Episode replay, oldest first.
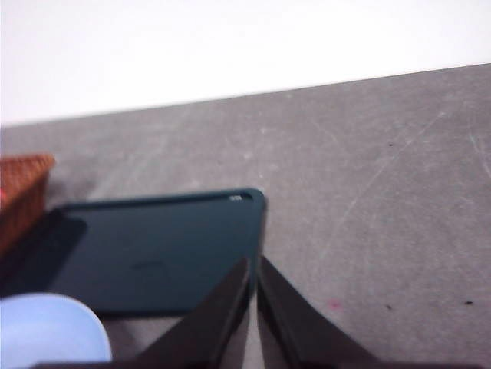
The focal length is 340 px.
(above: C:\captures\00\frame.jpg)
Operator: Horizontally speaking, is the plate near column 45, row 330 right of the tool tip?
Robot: no
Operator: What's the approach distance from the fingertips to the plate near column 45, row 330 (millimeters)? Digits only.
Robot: 114
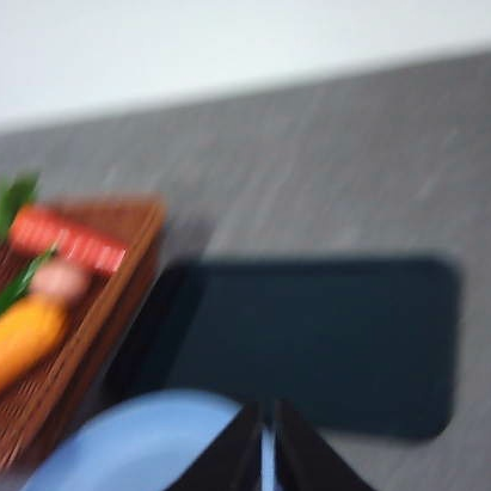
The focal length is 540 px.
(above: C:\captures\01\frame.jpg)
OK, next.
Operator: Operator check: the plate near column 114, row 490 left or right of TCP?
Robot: left
